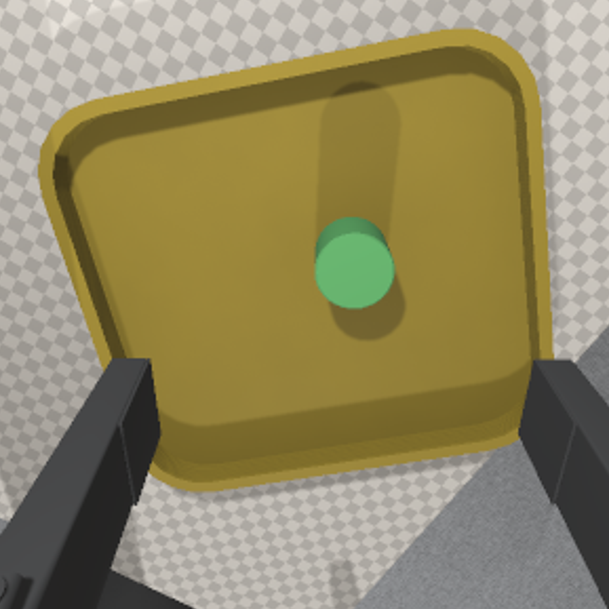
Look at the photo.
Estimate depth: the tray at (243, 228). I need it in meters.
Maybe 0.294 meters.

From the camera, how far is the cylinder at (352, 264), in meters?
Looks like 0.264 meters.

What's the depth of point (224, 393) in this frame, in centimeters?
Around 33.3 centimeters.

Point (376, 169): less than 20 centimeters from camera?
no

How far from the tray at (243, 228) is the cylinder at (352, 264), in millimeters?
approx 67 millimeters

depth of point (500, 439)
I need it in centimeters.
Close to 32.2 centimeters.

